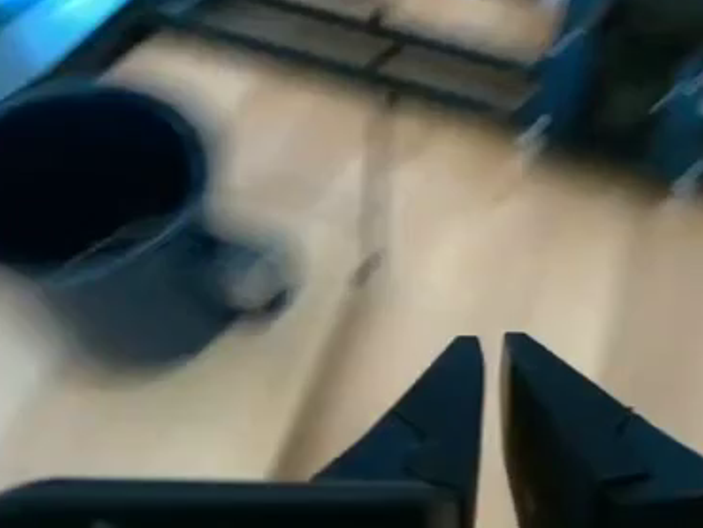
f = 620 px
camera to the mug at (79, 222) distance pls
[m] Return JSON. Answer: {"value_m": 0.305}
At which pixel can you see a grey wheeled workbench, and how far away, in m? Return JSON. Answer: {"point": null, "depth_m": null}
